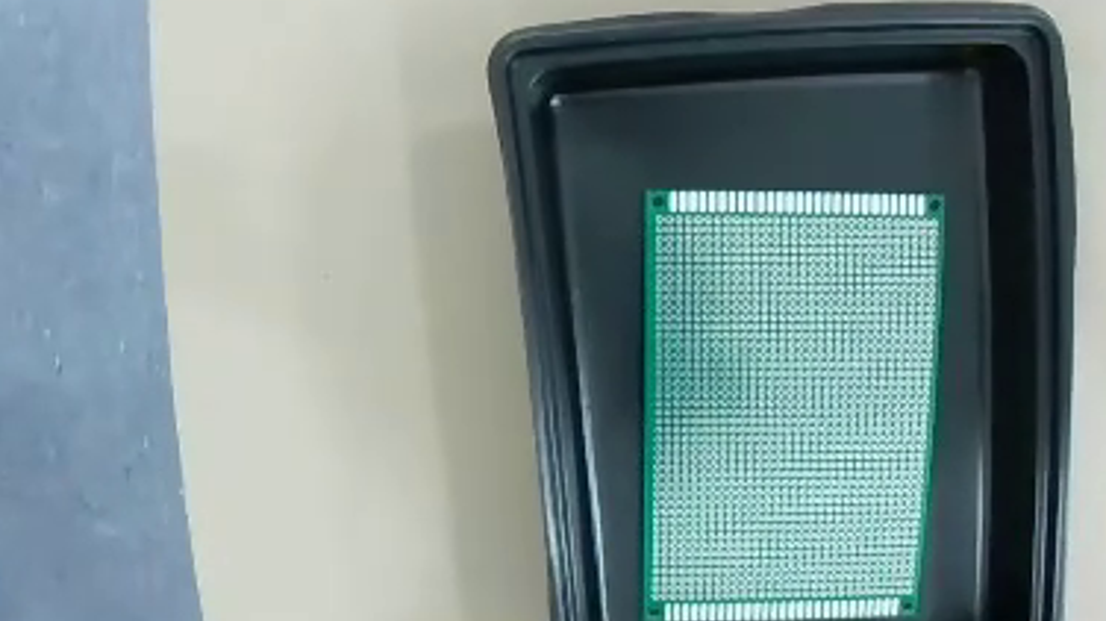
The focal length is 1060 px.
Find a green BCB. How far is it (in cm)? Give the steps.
Pixel: (795, 401)
Edge pixels: (794, 192), (794, 619)
Size in pixels = 619 − 192 = 427 px
Actual size ≈ 11.9 cm
Depth = focal length × actual size / size in pixels = 1060 × 11.9 / 427 = 29.5 cm
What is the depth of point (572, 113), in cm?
25.8
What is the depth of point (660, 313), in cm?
27.2
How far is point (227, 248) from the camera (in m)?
0.273
